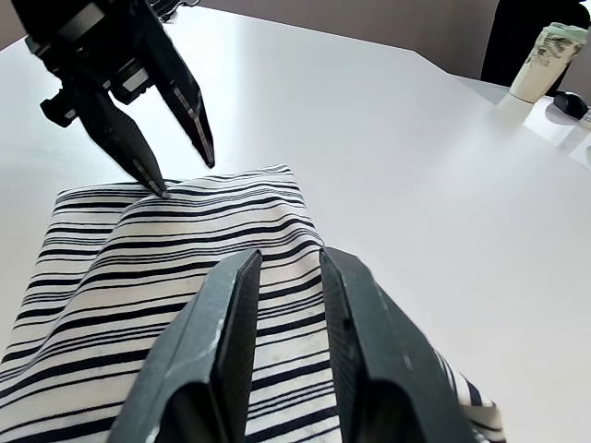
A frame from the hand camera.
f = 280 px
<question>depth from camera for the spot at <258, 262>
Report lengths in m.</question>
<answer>The camera is 0.094 m from the spot at <258, 262>.</answer>
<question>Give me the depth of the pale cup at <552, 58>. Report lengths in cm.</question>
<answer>Looks like 59.4 cm.</answer>
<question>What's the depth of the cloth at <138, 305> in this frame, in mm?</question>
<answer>154 mm or so.</answer>
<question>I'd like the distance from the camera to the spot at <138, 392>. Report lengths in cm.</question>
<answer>Depth: 5.2 cm.</answer>
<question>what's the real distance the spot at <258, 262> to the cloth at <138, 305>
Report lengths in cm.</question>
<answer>They're about 9.9 cm apart.</answer>
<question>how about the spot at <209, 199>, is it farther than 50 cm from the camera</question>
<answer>no</answer>
